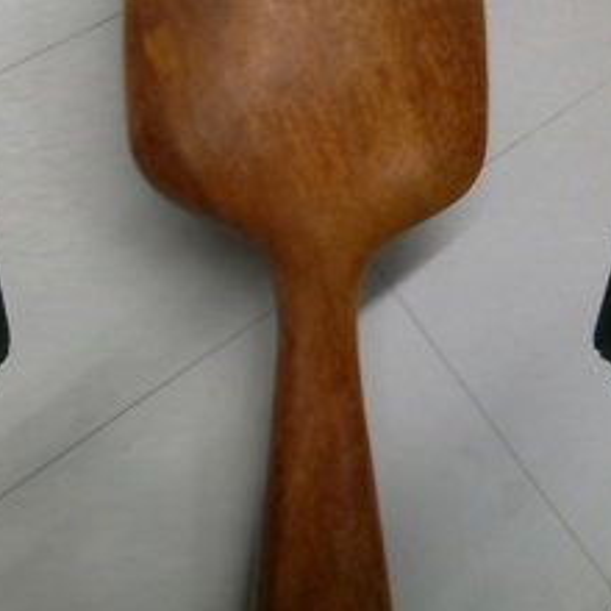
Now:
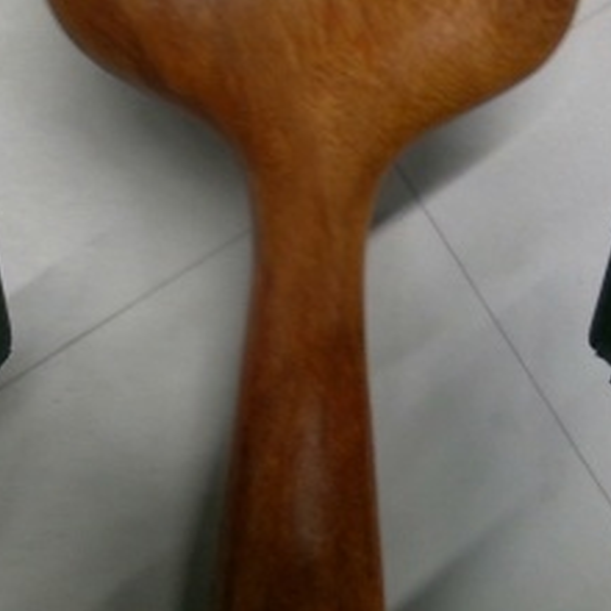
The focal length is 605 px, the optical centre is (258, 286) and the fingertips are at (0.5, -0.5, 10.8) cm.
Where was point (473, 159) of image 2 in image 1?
[428, 257]
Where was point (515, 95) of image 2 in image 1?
[451, 214]
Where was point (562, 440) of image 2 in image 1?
[515, 466]
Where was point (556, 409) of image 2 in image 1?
[508, 442]
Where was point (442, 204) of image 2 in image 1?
[408, 288]
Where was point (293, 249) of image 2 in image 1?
[308, 320]
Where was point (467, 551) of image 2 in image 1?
[447, 559]
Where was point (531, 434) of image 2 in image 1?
[491, 463]
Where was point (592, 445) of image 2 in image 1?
[540, 469]
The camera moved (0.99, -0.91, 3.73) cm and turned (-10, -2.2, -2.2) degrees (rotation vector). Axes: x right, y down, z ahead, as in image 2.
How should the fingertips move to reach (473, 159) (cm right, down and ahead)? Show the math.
Match in image 1: (428, 257)
Lens distortion: small, but the parallax is too slight for a reliable depth
Depth by eye ≈ 12.0 cm
Right of the camera = (x - centre x) × depth / focal length = (473 - 258) × 12.0 / 605 = 4.3 cm
Down from the camera = (y - centre y) × depth / focal length = (159 - 286) × 12.0 / 605 = -2.5 cm
Offset = (right, down, depth) - fingertips = (4.3, -2.5, 12.0) - (0.5, -0.5, 10.8) = (3.8, -2.0, 1.2) cm
Between the fingers? no
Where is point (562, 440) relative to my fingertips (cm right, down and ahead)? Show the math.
Match in image 1: (515, 466)
Lens distortion: small
Without the rotation = (515, 466) rotated by (10, 2.2, 2.2) degrees = (528, 368)
Shift in y = 368 - 440 = -72 px
Pixels from centre = 368 - 286 = 82 px
Depth = (focal length × move down - pixels from centre × move ahead) / shift = (605 × (-0.91) - 82 × 3.73) / (-72) = (-550.55 - 305.86) / (-72) = -856.41 / (-72) = 11.9 cm
Right of the camera = (x - centre x) × depth / focal length = (562 - 258) × 11.9 / 605 = 6.0 cm
Down from the camera = (y - centre y) × depth / focal length = (440 - 286) × 11.9 / 605 = 3.0 cm
Offset = (right, down, depth) - fingertips = (6.0, 3.0, 11.9) - (0.5, -0.5, 10.8) = (5.5, 3.5, 1.1) cm
Between the fingers? no
